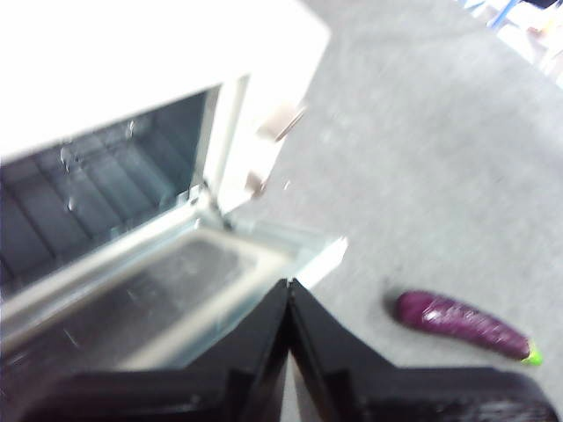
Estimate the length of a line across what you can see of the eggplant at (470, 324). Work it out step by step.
Physical size: about 3.2 cm
Edges: (466, 340), (476, 309)
Size in the image = sqrt((476 - 466)^2 + (340 - 309)^2) = 33 px
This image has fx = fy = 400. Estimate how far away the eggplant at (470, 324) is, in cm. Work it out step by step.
Depth = focal length * physical size / size in the image = 400 * 3.2 / 33 = 38.8 cm
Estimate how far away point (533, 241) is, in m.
0.52
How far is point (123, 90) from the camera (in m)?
0.19
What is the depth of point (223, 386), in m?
0.05
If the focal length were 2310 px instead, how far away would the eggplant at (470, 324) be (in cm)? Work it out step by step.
Depth = focal length * physical size / size in the image = 2310 * 3.2 / 33 = 224.0 cm
